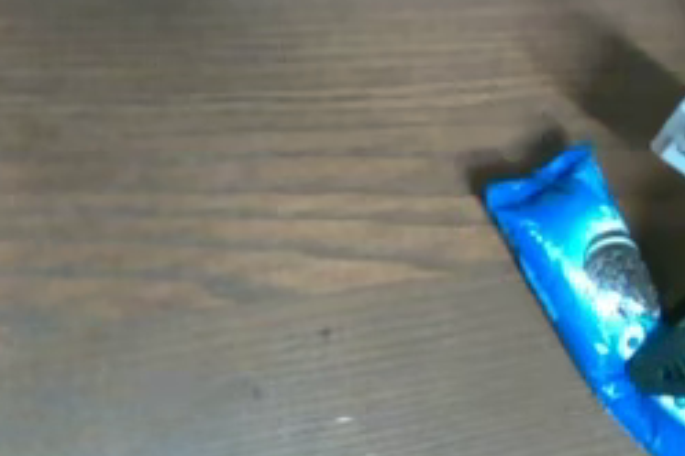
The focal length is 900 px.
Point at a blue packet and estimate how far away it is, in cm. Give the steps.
Location: (557, 215)
Endpoints: (574, 358), (658, 312)
Span in pixels = √((658 − 574)² + (358 − 312)²) = 96 px
Real span ≈ 4.1 cm
Depth = focal length × real span / span in pixels = 900 × 4.1 / 96 = 38.4 cm
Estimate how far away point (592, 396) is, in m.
0.396
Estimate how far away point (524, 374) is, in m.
0.391
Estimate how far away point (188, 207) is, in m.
0.380
